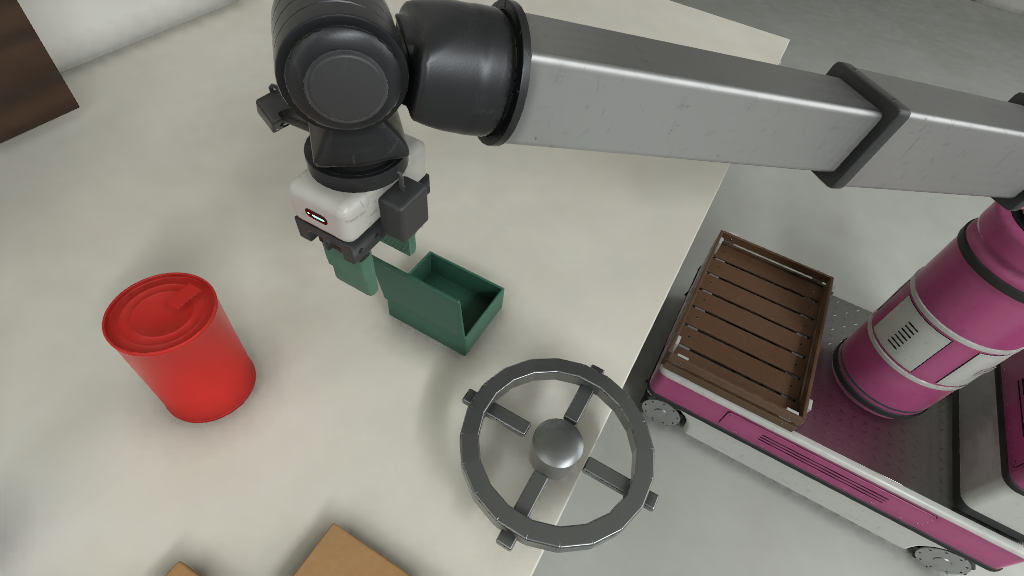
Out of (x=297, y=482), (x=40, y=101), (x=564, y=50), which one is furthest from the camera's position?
(x=40, y=101)

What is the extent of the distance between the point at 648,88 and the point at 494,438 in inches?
13.26

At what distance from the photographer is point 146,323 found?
0.42 meters

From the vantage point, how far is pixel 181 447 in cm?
47.4

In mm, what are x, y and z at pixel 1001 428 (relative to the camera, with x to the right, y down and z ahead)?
(1028, 295, 1109)

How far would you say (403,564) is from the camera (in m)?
0.43

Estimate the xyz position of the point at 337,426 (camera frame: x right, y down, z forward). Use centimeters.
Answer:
(-16.5, 13.1, 50.1)

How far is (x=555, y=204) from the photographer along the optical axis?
28.86 inches

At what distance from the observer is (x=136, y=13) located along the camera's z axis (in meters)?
0.86

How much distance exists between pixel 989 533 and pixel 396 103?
4.889 ft

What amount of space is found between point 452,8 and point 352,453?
37.9 centimetres

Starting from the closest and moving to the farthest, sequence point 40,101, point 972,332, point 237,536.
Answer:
point 237,536, point 40,101, point 972,332

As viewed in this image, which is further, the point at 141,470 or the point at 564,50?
the point at 141,470

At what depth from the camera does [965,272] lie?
986 mm

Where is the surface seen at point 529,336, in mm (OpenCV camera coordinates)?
(20, 54, 589)

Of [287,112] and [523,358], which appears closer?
[287,112]

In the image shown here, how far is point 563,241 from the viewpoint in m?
0.69

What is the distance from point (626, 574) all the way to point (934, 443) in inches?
31.03

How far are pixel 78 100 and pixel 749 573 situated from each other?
5.259 ft

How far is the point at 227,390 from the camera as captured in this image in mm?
477

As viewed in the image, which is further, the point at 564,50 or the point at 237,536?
the point at 237,536

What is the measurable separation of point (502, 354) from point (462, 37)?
343 millimetres

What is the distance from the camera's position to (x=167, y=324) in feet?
1.38
